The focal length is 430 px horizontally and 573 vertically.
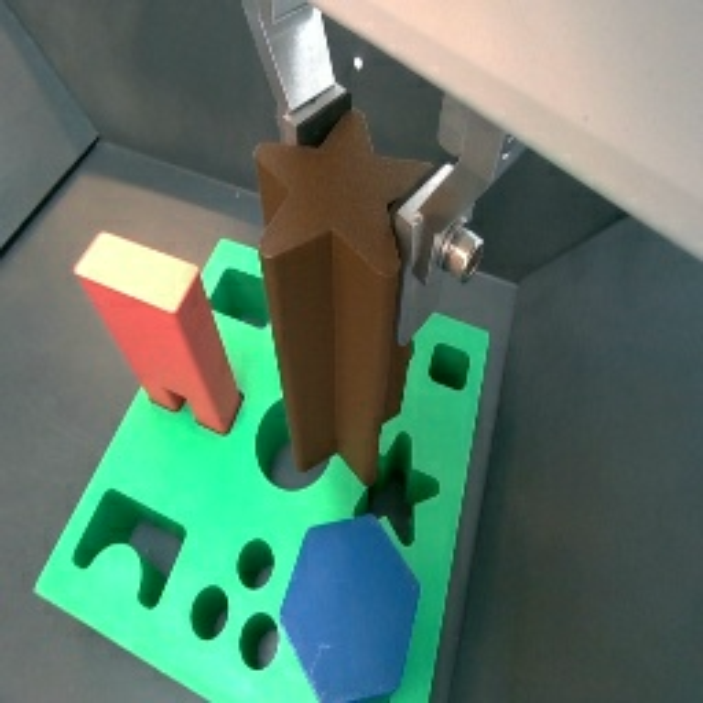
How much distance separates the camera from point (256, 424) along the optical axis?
0.964ft

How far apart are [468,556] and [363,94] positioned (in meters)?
0.296

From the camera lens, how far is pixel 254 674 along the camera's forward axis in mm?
231

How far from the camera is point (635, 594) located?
21.2 cm

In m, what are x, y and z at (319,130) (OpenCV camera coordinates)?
(-0.008, -0.055, 0.142)

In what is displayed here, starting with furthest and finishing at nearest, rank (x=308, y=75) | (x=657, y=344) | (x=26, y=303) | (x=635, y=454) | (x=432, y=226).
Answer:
(x=26, y=303) → (x=657, y=344) → (x=635, y=454) → (x=308, y=75) → (x=432, y=226)

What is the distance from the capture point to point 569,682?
21.5cm

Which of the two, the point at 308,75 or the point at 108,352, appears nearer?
the point at 308,75

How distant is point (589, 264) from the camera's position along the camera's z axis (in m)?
0.341

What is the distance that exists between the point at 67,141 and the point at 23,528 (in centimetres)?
33.7

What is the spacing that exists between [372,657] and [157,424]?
0.210 meters

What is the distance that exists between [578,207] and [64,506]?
1.455ft

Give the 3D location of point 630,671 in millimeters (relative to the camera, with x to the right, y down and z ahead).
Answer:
(134, 113, 199)

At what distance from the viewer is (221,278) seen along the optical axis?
1.154 feet

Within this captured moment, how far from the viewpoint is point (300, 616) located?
0.487 feet

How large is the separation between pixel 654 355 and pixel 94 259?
0.328 meters

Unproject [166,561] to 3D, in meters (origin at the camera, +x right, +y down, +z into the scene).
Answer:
(-0.126, 0.112, 0.303)

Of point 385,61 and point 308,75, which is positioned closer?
point 308,75

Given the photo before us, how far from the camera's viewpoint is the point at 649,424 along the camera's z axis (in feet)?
0.805

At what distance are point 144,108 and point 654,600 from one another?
540 millimetres

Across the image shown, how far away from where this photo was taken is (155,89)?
452mm

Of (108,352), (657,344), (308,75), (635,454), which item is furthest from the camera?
(108,352)
